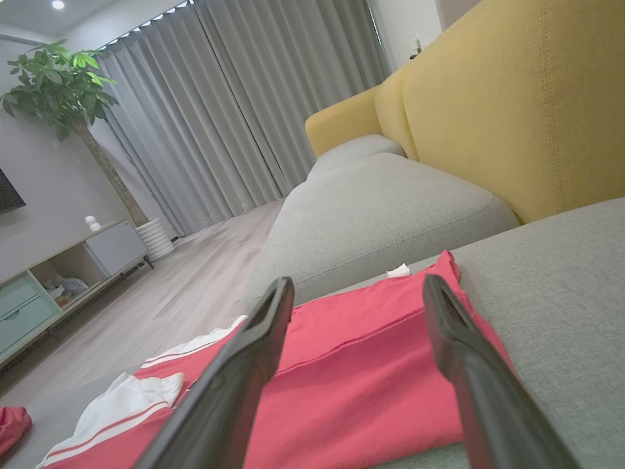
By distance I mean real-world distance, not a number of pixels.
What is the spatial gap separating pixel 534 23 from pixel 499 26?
8.4 centimetres

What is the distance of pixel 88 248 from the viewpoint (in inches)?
99.49

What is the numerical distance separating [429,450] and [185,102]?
405.0 centimetres

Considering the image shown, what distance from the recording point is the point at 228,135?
3721 mm

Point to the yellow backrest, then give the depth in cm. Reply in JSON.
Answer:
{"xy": [555, 98], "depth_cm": 42.4}

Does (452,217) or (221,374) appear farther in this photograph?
(452,217)

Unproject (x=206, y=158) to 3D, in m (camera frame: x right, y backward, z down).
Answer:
(-1.166, -3.832, -0.839)

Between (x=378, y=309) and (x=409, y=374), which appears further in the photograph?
(x=378, y=309)

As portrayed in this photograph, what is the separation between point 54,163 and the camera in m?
2.994

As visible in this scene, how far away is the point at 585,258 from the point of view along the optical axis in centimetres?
25.8

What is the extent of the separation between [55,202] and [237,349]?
3.468 meters

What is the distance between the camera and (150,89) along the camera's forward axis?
3.662m

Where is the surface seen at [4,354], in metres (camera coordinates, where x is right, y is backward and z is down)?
(-1.628, -1.786, 0.638)

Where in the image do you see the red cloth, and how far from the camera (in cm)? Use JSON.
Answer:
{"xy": [353, 384], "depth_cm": 22.4}

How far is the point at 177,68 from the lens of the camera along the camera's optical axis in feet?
11.718

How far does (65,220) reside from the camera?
2.877m

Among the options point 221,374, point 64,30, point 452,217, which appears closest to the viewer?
point 221,374

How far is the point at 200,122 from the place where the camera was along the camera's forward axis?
12.164 ft
